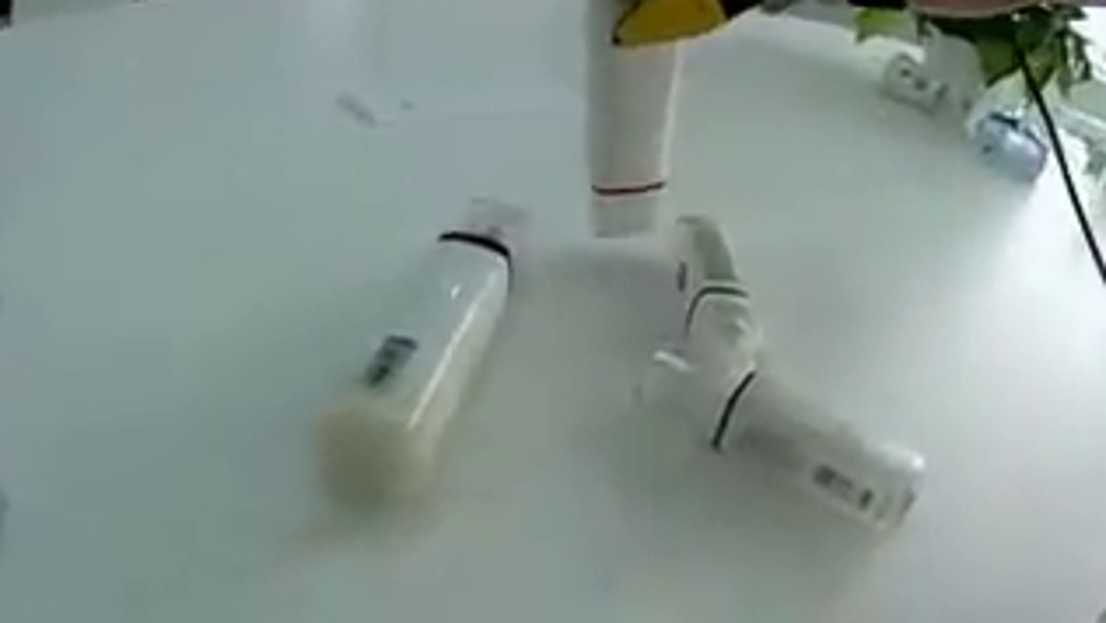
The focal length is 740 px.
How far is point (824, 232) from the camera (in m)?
0.51
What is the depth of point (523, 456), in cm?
27.3
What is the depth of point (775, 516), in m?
0.28
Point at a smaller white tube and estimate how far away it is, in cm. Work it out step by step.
Pixel: (747, 414)
Opposite edges: (652, 367), (915, 498)
Span in pixels = √((915 - 652)² + (498 - 367)²) = 294 px
Real span ≈ 11.9 cm
Depth = focal length · real span / span in pixels = 740 · 11.9 / 294 = 30.0 cm
